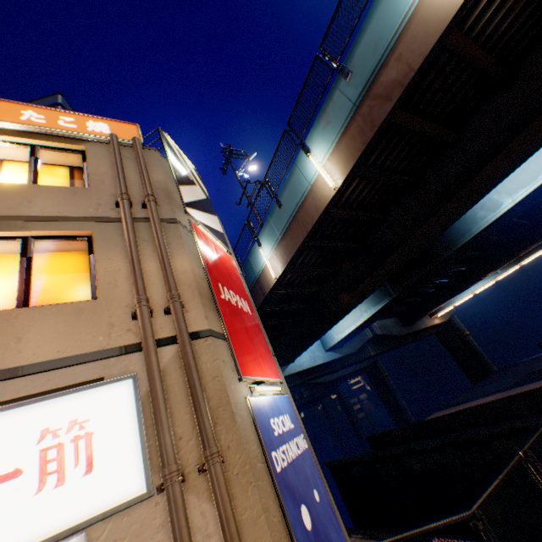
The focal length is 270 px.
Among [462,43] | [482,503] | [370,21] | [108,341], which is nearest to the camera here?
[108,341]

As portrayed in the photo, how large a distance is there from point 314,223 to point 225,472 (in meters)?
7.94

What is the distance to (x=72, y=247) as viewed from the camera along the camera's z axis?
221 inches

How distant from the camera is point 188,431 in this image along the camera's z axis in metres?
4.02

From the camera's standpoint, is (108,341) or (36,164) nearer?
(108,341)

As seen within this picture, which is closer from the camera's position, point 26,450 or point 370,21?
point 26,450

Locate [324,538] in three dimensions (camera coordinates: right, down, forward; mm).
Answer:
(976, 4849, 4918)

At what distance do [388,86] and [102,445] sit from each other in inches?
372

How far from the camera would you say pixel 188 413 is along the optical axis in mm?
4160

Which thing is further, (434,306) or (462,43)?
(434,306)

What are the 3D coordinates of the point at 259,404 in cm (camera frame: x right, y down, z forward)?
(-22, 261, 531)

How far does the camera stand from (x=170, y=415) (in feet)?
13.3

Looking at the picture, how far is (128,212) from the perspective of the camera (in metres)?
5.66

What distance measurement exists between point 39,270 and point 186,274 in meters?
2.71

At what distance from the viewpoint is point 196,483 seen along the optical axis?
3689 millimetres

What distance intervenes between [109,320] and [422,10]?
9.37 metres

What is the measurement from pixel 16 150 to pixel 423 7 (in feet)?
33.0

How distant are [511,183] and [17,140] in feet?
57.3

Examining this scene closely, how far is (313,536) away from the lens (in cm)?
458

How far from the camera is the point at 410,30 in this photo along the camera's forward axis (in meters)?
6.49

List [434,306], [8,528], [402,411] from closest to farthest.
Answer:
[8,528] → [434,306] → [402,411]

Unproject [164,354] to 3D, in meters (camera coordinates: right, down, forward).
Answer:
(-1.79, 1.40, 4.56)

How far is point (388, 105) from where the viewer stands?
7.12 metres
